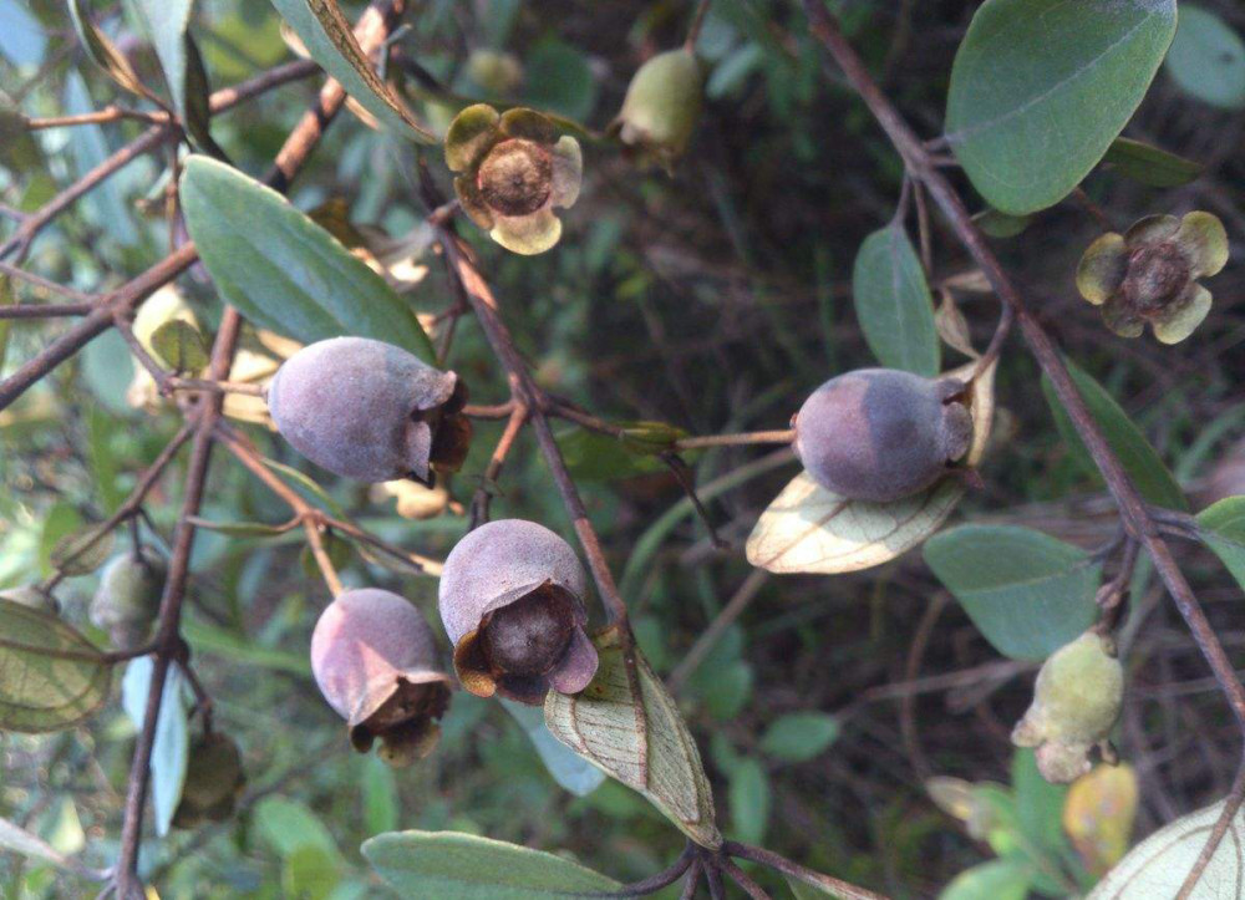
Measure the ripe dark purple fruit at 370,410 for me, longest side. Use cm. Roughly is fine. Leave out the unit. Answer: 2
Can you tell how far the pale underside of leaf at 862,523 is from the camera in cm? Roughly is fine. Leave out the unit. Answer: 14
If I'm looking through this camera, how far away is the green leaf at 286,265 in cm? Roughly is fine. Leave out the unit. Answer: 15
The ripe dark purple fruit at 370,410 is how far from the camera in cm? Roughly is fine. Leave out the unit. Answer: 13
